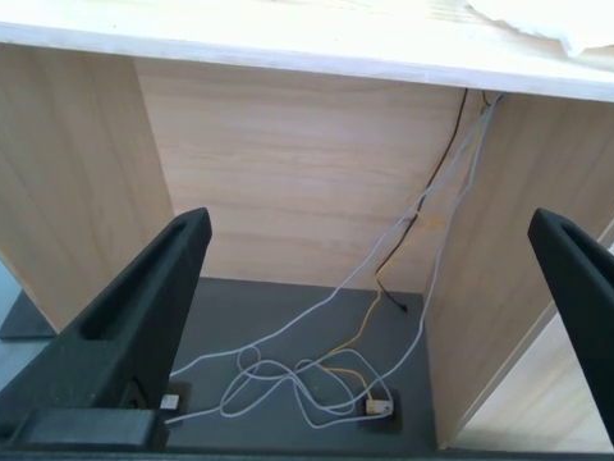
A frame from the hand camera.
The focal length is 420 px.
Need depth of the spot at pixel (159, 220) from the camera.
about 1.077m
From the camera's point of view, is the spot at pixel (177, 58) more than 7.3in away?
yes
